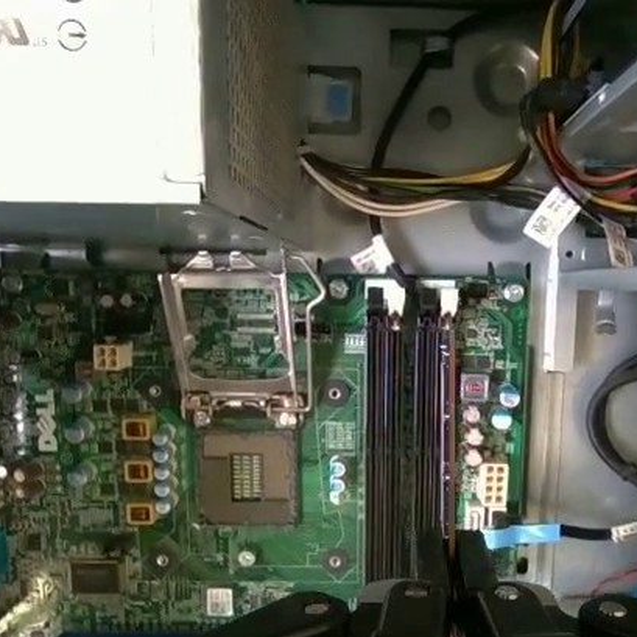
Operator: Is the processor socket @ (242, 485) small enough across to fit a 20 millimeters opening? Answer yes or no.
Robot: No.
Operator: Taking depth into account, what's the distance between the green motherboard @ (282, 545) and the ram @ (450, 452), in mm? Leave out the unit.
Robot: 85
